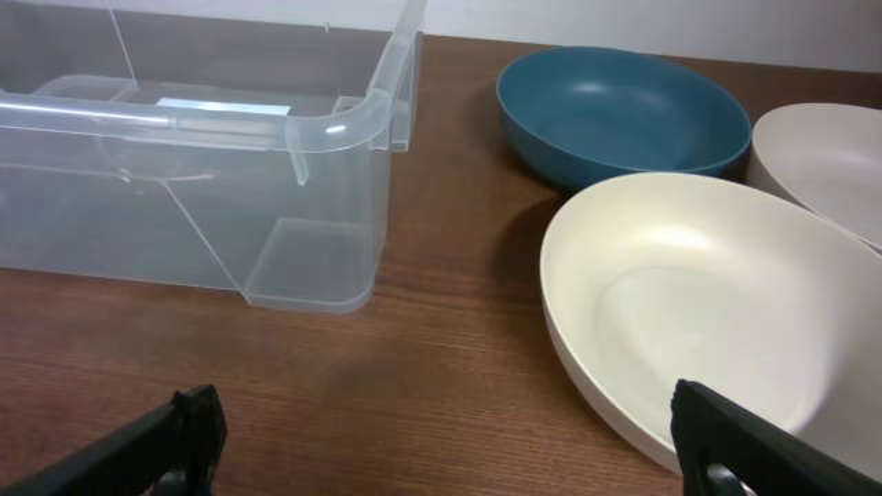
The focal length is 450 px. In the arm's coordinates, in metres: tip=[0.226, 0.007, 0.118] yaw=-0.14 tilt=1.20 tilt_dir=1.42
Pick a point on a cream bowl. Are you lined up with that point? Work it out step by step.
Cream bowl: pixel (691, 317)
Spot straight below the gripper: below the image
Error right in the image ≈ 0.162 m
Error up in the image ≈ 0.122 m
Image right, in the arm's axes = (cos(yaw), sin(yaw)) = (cos(-0.14), sin(-0.14)) = (0.990, -0.140)
Image up, in the arm's axes = (-sin(yaw), cos(yaw)) = (0.140, 0.990)
Move = error right × image right + error up × image up = 0.162 × (0.990, -0.140) + 0.122 × (0.140, 0.990) = (0.177, 0.098) m
Goal = tip + move = (0.226, 0.007) + (0.177, 0.098) = (0.403, 0.105) m
Length of the move = √(0.177² + 0.098²) = 0.202 m
Lined up (within 0.02 m)? 0.202 ≥ 0.02, so no
